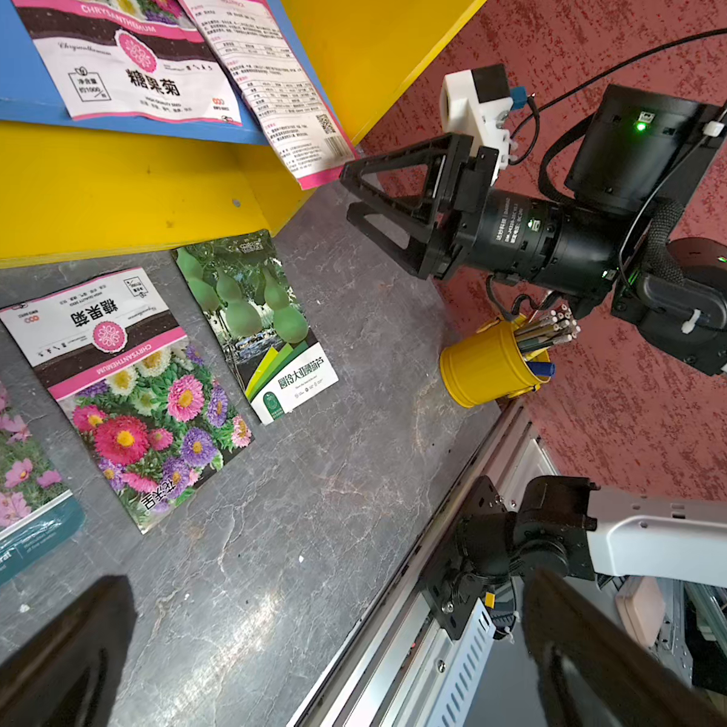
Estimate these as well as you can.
- gap fingertips the aster bag at <143, 400>: 26.3 centimetres.
